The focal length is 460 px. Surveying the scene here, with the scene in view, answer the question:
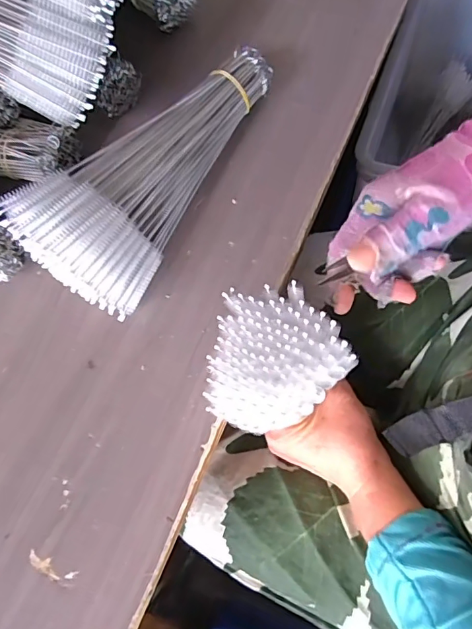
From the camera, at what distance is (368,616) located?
0.346 m

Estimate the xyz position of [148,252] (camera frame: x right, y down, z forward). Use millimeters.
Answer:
(-64, -46, 332)

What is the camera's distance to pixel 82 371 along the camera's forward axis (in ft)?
1.116

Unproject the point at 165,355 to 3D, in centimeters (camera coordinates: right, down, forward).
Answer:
(-5.3, 3.0, 34.1)

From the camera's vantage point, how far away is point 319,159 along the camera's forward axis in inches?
15.56

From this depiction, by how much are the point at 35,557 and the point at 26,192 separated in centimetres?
24.7

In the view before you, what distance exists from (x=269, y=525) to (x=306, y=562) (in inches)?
1.47

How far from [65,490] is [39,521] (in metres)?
0.024

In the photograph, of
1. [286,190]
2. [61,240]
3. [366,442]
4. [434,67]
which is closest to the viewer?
[61,240]

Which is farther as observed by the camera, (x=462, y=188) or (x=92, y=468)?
(x=92, y=468)

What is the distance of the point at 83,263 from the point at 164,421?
12.3 cm

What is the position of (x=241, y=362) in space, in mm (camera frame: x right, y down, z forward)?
(4, 30, 292)

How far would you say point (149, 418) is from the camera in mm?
326

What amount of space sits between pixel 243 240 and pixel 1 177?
21.5 cm

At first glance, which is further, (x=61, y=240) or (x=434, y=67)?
(x=434, y=67)

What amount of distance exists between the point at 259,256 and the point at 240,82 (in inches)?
6.21

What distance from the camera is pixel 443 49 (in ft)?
2.614

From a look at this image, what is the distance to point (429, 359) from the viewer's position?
0.384 m

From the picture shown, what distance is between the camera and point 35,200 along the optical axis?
1.051 ft

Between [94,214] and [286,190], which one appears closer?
[94,214]

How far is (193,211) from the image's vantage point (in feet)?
1.254

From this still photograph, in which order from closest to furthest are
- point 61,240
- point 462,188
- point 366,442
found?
point 462,188, point 61,240, point 366,442

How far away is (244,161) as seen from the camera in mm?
398
